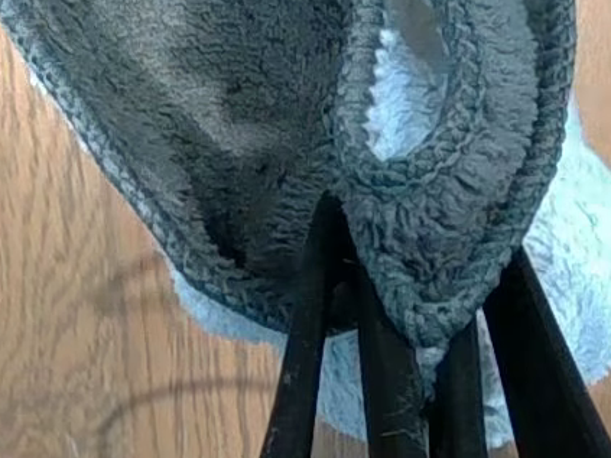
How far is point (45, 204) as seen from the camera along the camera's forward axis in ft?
1.771

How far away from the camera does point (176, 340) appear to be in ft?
1.834

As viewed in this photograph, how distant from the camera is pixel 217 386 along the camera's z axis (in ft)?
1.858

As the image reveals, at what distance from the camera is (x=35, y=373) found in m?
0.565

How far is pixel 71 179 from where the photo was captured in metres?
0.536

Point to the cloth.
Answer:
[208,48]
